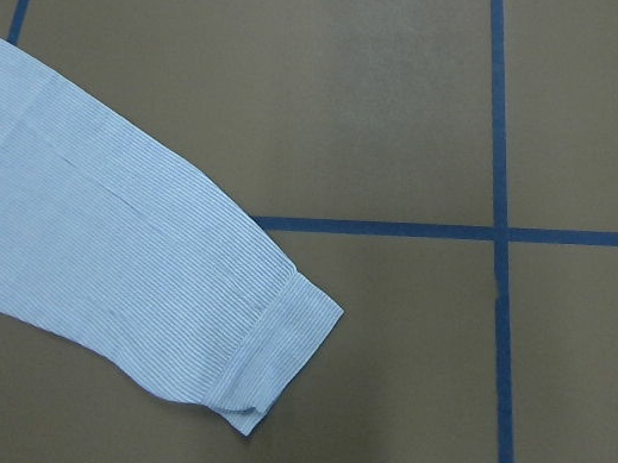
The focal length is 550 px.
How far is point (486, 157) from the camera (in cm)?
40.9
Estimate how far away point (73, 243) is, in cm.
40.6
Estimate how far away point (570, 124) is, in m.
0.413
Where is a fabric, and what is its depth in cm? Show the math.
Location: (105, 242)
Edges: (47, 329), (167, 149)
Apparent size = √((167 - 47)² + (329 - 149)²) = 216 px
Physical size ≈ 15.2 cm
Distance = focal length × physical size / apparent size = 550 × 15.2 / 216 = 38.7 cm
